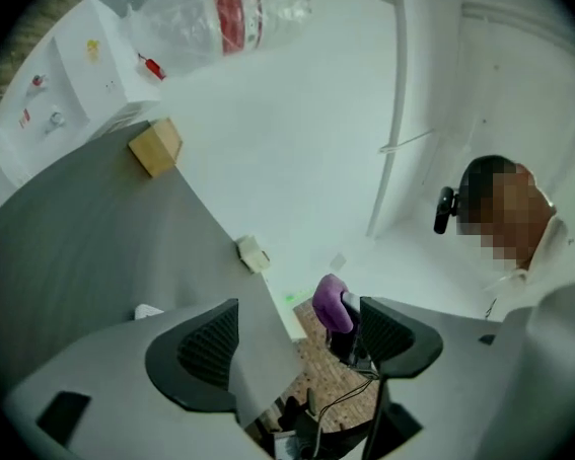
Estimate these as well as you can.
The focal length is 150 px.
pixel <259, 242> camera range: 1061 millimeters.
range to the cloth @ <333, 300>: 234 millimeters.
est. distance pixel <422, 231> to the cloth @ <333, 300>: 2761 millimeters.
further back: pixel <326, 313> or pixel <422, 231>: Pixel <422, 231>.
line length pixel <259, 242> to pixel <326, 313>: 862 millimeters.
